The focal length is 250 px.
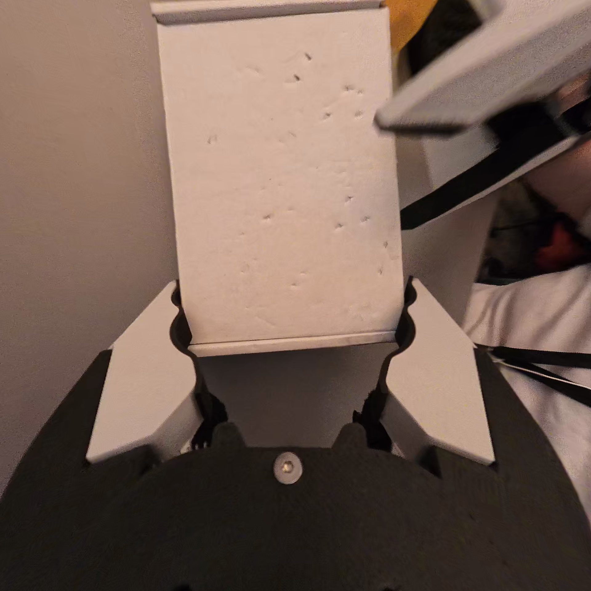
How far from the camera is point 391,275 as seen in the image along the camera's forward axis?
115 mm

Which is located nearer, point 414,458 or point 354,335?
point 414,458

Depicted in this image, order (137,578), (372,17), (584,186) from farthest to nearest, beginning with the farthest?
1. (584,186)
2. (372,17)
3. (137,578)

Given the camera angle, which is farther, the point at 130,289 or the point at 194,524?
the point at 130,289

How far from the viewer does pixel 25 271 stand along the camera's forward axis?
125 millimetres

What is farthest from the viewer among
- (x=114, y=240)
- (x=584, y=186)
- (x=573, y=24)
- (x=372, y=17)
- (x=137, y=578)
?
(x=584, y=186)

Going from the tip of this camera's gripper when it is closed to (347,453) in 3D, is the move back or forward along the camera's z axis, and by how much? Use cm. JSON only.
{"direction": "back", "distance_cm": 10.1}

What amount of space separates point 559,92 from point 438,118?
0.373ft

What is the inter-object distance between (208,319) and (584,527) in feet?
0.39

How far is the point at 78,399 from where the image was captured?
0.07 meters

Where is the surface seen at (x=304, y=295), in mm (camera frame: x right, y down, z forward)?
(4, 0, 115)

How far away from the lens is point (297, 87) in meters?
0.11

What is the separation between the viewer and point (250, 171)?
4.43 inches

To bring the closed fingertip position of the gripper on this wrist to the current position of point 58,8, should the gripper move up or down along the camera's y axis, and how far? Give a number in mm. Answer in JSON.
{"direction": "up", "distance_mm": 136}

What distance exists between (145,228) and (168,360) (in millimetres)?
105

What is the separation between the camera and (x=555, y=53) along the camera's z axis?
63 mm

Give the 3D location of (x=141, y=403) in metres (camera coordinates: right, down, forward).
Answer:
(-0.041, 0.029, 0.067)

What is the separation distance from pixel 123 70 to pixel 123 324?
146 millimetres

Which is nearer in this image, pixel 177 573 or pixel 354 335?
pixel 177 573

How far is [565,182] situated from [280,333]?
1.403 feet

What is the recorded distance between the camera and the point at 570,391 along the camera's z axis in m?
0.26

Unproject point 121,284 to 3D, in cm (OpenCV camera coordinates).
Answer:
(-10.1, -0.7, 14.4)

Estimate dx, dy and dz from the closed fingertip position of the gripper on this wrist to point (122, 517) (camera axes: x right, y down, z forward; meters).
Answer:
(-0.030, 0.054, -0.109)

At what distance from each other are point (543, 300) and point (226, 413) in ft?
1.32

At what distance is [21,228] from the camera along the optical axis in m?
0.12

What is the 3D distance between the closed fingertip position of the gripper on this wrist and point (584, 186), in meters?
0.40

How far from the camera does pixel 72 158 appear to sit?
0.13 meters
